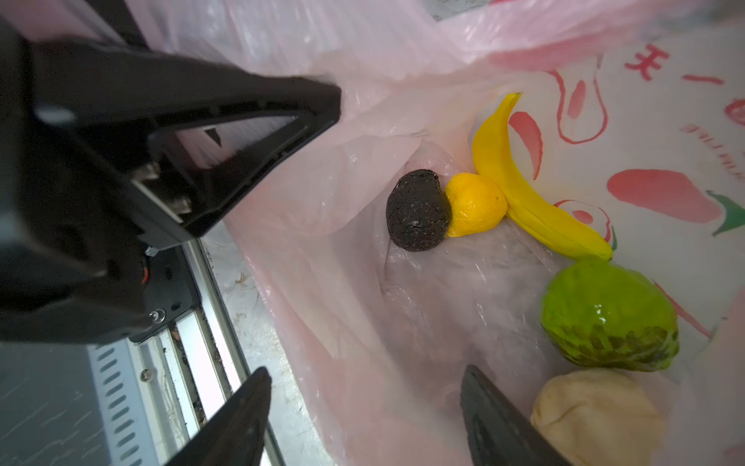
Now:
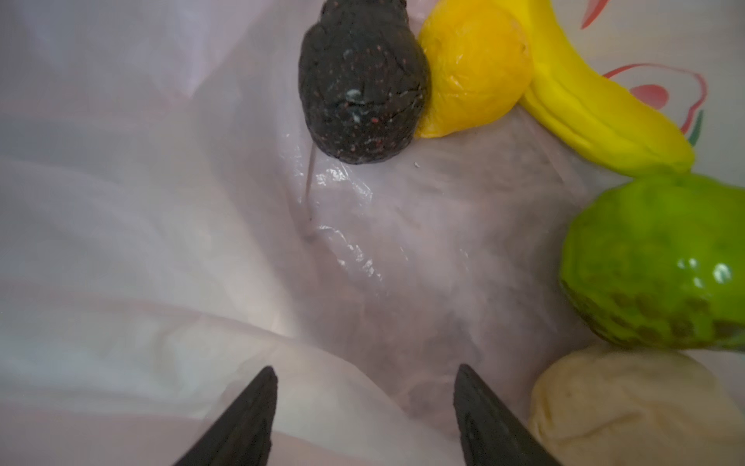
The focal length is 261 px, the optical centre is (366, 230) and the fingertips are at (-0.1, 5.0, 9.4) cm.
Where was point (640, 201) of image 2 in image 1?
[571, 274]
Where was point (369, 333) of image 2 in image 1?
[419, 353]
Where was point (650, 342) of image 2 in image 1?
[589, 357]
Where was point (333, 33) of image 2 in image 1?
[405, 196]
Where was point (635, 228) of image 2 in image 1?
[568, 288]
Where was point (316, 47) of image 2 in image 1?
[398, 201]
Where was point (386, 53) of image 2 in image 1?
[429, 205]
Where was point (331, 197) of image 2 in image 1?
[397, 268]
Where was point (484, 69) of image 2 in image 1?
[476, 208]
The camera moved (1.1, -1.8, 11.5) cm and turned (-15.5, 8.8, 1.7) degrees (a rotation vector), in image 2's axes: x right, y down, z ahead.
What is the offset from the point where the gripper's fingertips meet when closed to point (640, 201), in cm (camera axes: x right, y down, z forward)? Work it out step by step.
Same point in image 1: (571, 274)
Lens distortion: small
Corrected for the turn = (571, 274) rotated by (15.5, -8.8, -1.7) degrees = (512, 197)
Disparity in x = 512 - 640 = -128 px
Pixels from centre = 512 - 366 = 146 px
Depth = (focal length * move right - pixels from centre * move ahead) / disparity = (261 * 1.1 - 146 * 11.5) / (-128) = (287.1 - 1679) / (-128) = -1391.9 / (-128) = 10.9 cm
Right of the camera = (x - centre x) * depth / focal length = (640 - 366) * 10.9 / 261 = 11.4 cm
Down from the camera = (y - centre y) * depth / focal length = (201 - 230) * 10.9 / 261 = -1.2 cm
Offset = (right, down, depth) - fingertips = (11.4, -1.2, 10.9) - (-0.1, 5.0, 9.4) = (11.5, -6.2, 1.5) cm
Would closing now pinch that exact spot? no
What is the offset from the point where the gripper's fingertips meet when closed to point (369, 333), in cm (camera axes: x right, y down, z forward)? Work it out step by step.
Same point in image 1: (419, 353)
Lens distortion: small
Corrected for the turn = (419, 353) rotated by (15.5, -8.8, -1.7) degrees = (378, 272)
Disparity in y = 272 - 333 = -61 px
Pixels from centre = 272 - 230 = 42 px
Depth = (focal length * move down - pixels from centre * move ahead) / disparity = (261 * (-1.8) - 42 * 11.5) / (-61) = (-469.8 - 483) / (-61) = -952.8 / (-61) = 15.6 cm
Right of the camera ~ 0.2 cm
Down from the camera ~ 5.8 cm
Offset = (right, down, depth) - fingertips = (0.2, 5.8, 15.6) - (-0.1, 5.0, 9.4) = (0.3, 0.8, 6.2) cm
Would closing now pinch that exact spot? no
